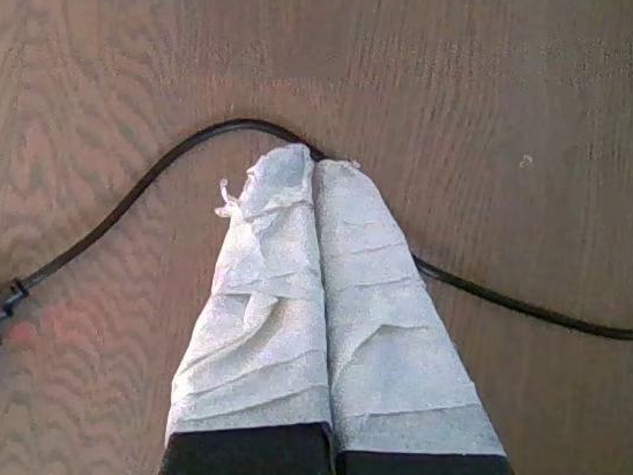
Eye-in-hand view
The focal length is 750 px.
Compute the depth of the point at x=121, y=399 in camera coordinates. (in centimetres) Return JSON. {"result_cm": 57.7}
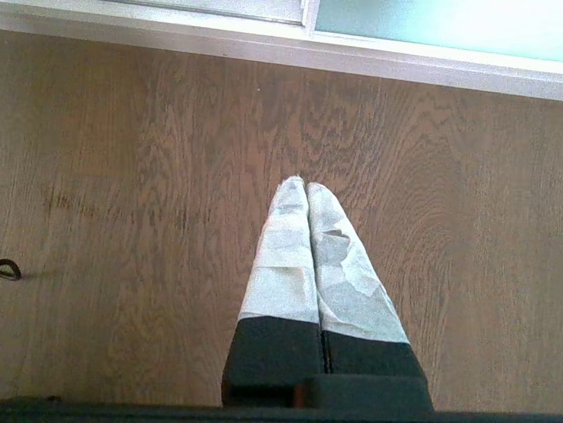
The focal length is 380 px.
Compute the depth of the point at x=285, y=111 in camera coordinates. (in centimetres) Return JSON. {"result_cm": 60.0}
